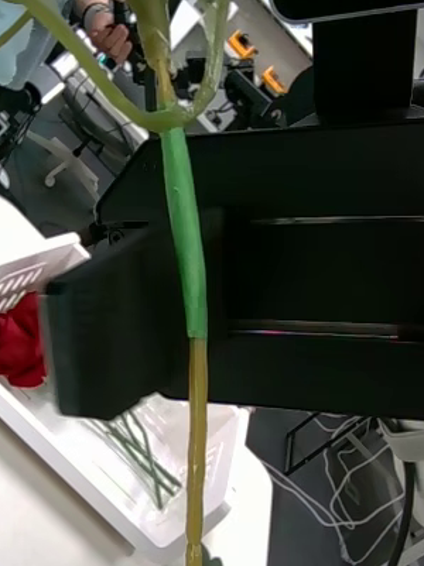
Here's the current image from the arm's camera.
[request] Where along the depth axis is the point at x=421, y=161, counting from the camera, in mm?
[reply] Depth: 120mm.
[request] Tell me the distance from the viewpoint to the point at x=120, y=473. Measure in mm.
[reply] The point at x=120, y=473 sits about 651mm away.
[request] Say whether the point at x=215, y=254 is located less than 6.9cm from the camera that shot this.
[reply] No.
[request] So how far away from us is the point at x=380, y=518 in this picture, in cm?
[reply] Around 342.6cm.
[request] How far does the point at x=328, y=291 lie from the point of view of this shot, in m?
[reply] Somewhere near 0.125m.
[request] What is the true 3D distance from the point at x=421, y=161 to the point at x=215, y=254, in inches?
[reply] Looks like 1.9in.
